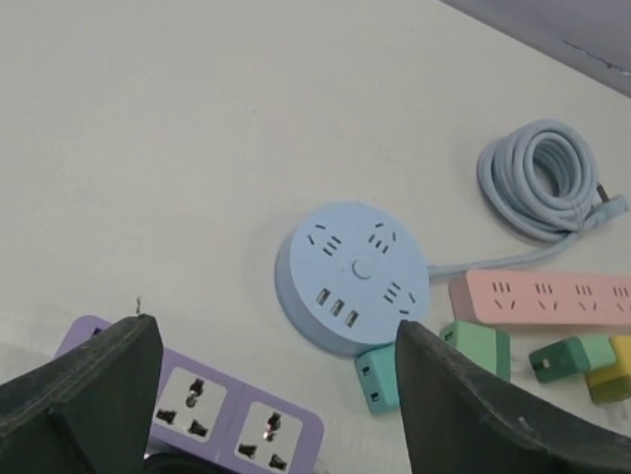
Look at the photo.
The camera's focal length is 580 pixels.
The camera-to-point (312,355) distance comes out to 39.3 cm.
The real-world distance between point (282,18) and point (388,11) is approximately 12.3 cm.
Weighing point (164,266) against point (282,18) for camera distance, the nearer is point (164,266).
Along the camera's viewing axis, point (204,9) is 49.8 cm out.
